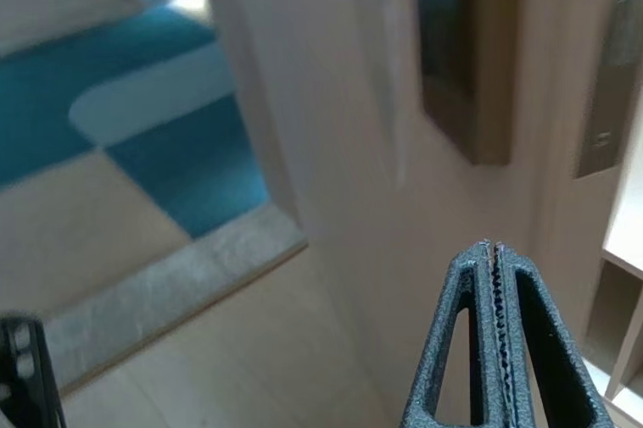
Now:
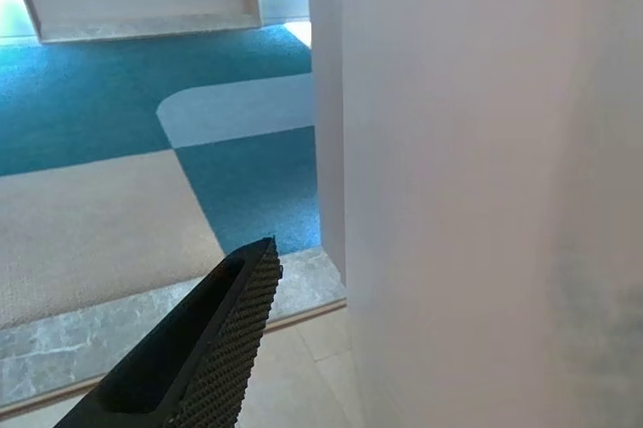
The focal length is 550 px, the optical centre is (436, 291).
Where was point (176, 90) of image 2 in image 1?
[79, 93]
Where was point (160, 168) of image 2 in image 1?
[94, 169]
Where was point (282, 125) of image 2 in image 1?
[197, 102]
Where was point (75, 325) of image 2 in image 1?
[69, 324]
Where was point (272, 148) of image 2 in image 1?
[195, 126]
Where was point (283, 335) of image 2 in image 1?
[260, 285]
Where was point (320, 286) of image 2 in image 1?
[279, 236]
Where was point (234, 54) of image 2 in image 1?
[125, 44]
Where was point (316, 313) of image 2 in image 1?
[283, 258]
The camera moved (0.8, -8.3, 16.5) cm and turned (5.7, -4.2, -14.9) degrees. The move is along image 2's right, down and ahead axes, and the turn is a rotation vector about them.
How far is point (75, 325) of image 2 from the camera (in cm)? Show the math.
Match in image 1: (69, 324)
Lens distortion: small
Without the rotation = (69, 324) rotated by (-5.7, 4.2, 14.9) degrees = (120, 289)
Parallax in x = 120 - 75 = 45 px
Pixels from centre = 120 - 436 = -316 px
Depth = (focal length × move right - pixels from centre × move ahead) / parallax = (550 × 0.8 - (-316) × 16.5) / 45 = (440 - (-5214)) / 45 = 5654 / 45 = 125.6 cm
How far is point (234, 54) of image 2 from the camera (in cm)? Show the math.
Match in image 1: (125, 44)
Lens distortion: small
Without the rotation = (125, 44) rotated by (-5.7, 4.2, 14.9) degrees = (248, 53)
Parallax in x = 248 - 234 = 14 px
Pixels from centre = 248 - 436 = -188 px
Depth = (focal length × move right - pixels from centre × move ahead) / parallax = (550 × 0.8 - (-188) × 16.5) / 14 = (440 - (-3102)) / 14 = 3542 / 14 = 253.0 cm
